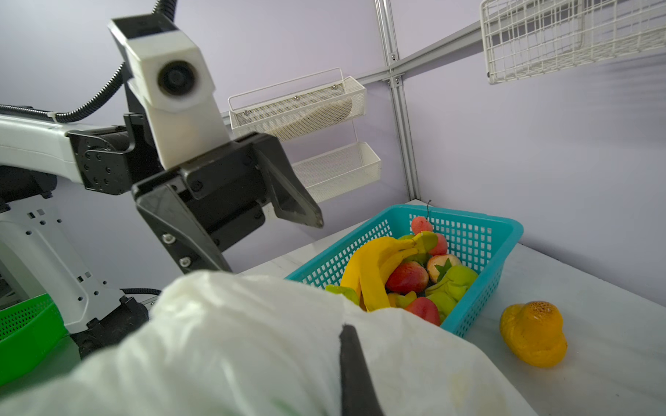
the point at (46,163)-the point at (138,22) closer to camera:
point at (138,22)
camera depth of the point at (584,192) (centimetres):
37.8
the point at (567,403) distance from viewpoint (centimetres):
26.6
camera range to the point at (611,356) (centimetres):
29.0
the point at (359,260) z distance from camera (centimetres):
41.5
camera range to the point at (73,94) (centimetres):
55.7
